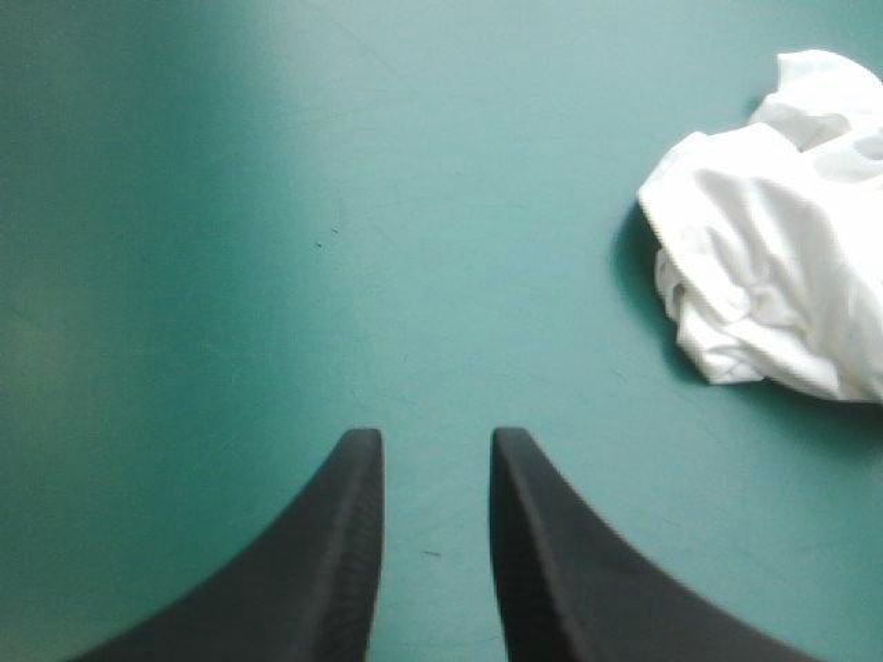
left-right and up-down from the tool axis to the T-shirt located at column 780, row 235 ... 178 millimetres to the right, 24 millimetres down
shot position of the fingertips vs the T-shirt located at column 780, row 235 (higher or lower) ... lower
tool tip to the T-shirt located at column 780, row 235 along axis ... 240 millimetres
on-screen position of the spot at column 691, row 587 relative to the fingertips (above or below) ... below
